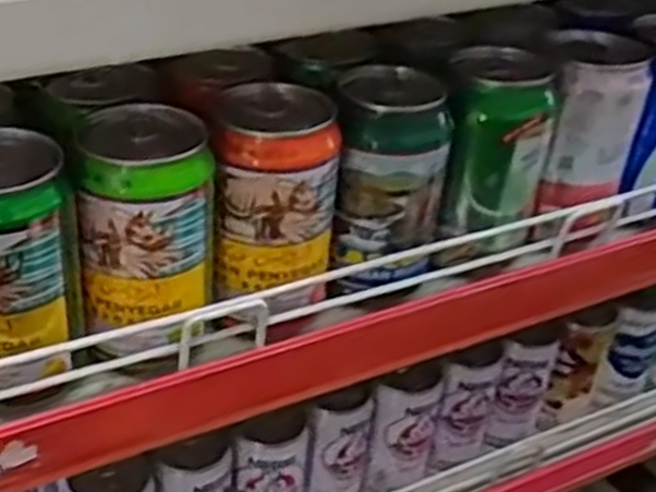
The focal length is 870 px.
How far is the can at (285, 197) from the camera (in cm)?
42.7
